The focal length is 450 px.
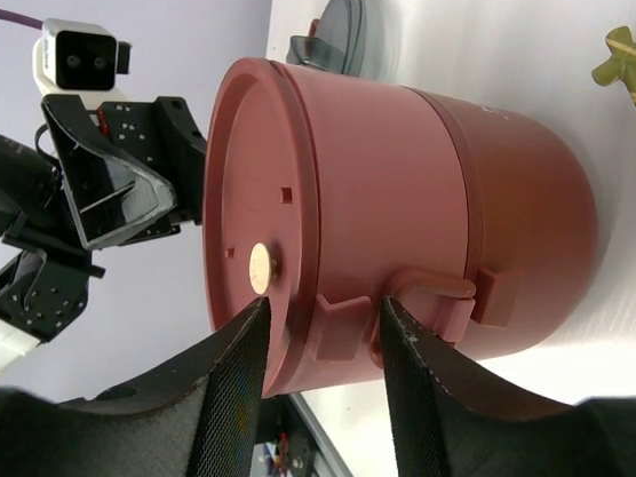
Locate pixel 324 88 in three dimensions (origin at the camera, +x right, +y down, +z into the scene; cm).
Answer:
(0.2, -5.3, 15.8)

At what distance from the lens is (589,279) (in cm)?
21.7

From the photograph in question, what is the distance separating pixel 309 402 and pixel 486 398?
0.49 m

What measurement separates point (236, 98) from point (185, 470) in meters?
0.18

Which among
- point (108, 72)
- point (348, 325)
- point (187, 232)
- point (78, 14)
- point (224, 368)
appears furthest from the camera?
point (187, 232)

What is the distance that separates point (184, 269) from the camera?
0.81 metres

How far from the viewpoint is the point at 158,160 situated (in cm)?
33.1

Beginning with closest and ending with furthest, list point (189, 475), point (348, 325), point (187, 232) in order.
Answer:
point (189, 475) < point (348, 325) < point (187, 232)

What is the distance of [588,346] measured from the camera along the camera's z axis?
0.22 meters

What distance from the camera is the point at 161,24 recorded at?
0.67m

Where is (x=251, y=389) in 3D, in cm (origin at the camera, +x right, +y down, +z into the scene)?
(-1.7, 3.7, 11.1)

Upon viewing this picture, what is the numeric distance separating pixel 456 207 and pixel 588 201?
0.09 meters

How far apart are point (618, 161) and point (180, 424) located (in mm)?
230

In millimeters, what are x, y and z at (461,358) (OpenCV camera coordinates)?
(31, 26, 97)

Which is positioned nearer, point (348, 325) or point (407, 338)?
point (407, 338)

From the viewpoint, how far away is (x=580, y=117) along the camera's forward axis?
8.96 inches

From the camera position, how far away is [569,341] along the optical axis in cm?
23.2

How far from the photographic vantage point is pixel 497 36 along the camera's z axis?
0.28m

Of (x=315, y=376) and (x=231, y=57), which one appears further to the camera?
(x=231, y=57)

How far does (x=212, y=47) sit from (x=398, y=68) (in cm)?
43.2

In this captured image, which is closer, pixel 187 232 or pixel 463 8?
pixel 463 8

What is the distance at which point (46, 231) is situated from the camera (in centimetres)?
35.7

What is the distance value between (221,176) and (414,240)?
0.446 feet
